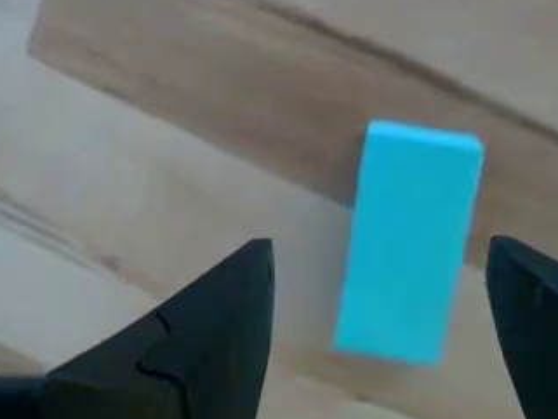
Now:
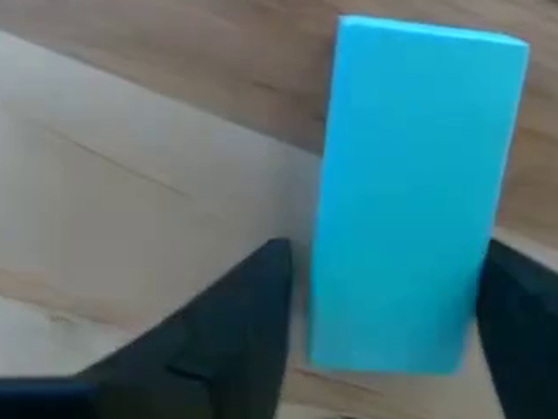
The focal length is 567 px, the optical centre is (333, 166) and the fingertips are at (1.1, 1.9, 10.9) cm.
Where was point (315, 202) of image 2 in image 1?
[347, 240]
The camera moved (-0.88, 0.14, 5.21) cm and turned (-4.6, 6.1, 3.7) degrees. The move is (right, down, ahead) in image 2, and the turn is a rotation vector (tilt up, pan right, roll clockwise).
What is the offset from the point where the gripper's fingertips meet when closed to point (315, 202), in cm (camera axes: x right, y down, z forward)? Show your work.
Same point in image 1: (347, 240)
Lens distortion: small
Without the rotation = (347, 240) rotated by (4.6, -6.1, -3.7) degrees = (290, 195)
Shift in x = 290 - 315 = -25 px
Pixels from centre = 290 - 333 = -43 px
Depth = (focal length · move right - pixels from centre · move ahead) / shift = (567 · (-0.88) - (-43) · 5.21) / (-25) = (-498.96 - (-224.03)) / (-25) = -274.93 / (-25) = 11.0 cm
Right of the camera = (x - centre x) · depth / focal length = (315 - 333) · 11.0 / 567 = -0.3 cm
Down from the camera = (y - centre y) · depth / focal length = (202 - 166) · 11.0 / 567 = 0.7 cm
From the fingertips = (right, down, depth) - fingertips = (-0.3, 0.7, 11.0) - (1.1, 1.9, 10.9) = (-1.4, -1.2, 0.1) cm
Is that point where the fingertips would close? maybe
